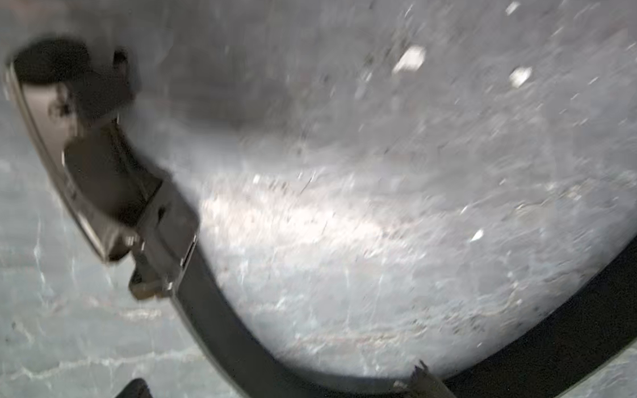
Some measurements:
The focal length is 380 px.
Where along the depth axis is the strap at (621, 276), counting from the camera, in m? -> 0.220
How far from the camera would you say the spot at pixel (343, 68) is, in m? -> 0.157
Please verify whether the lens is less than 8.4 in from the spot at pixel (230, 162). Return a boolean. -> true
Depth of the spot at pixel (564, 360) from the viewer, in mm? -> 217
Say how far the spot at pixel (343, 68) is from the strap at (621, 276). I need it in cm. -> 18.5
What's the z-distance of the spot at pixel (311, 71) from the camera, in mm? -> 154
